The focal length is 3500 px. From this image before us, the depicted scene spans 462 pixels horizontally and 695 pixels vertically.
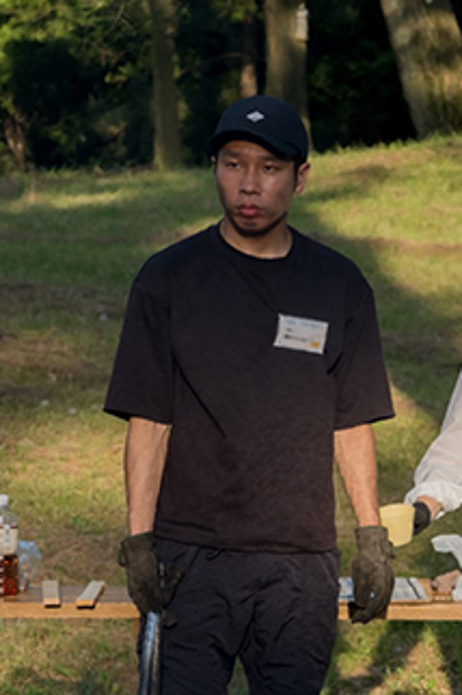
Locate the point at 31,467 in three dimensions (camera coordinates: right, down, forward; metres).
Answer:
(-1.27, 0.76, 22.28)

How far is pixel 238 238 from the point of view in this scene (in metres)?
9.33

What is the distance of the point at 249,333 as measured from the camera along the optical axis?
9.19 metres

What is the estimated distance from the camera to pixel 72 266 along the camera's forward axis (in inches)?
1331

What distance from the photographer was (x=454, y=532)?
20.1 m

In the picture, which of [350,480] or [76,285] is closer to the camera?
[350,480]

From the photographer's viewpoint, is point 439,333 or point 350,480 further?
point 439,333

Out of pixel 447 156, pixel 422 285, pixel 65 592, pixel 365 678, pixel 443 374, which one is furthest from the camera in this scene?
pixel 447 156

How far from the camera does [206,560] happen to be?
9.35 m

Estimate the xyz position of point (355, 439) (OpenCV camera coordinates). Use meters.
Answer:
(0.34, 0.25, 9.62)

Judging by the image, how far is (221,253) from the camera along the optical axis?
9.30 m

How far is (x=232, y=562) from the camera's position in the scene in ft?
30.6

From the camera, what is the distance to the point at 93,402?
2517 cm

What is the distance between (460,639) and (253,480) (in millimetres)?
8024

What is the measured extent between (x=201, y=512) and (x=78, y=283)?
2310cm

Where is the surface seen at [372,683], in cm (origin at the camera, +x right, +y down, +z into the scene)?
(66, 157, 1628)

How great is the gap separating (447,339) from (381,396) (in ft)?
62.6

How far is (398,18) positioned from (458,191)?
23.4ft

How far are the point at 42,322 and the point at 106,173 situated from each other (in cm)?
2479

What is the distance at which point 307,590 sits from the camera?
9.34 m

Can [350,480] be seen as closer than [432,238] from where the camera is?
Yes

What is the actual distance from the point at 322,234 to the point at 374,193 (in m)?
3.56

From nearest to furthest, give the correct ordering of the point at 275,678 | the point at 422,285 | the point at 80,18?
the point at 275,678 → the point at 422,285 → the point at 80,18
